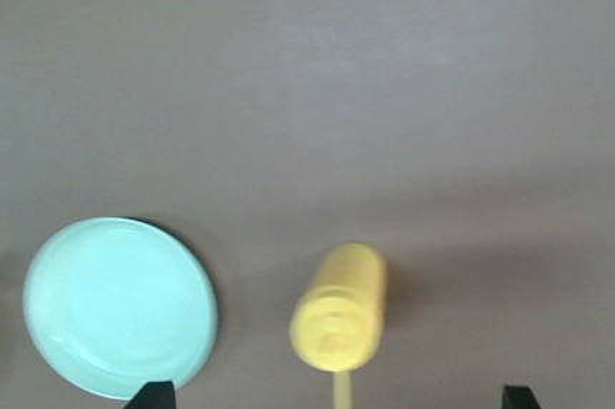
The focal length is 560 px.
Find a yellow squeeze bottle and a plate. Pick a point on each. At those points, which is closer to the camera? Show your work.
Yellow squeeze bottle: pixel (338, 322), depth ≈ 41.3 cm
Plate: pixel (122, 318), depth ≈ 59.6 cm
Compare the depths: 41.3 < 59.6
Answer: yellow squeeze bottle
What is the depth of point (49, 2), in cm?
55.2
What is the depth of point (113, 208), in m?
0.583
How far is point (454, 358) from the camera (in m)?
0.593
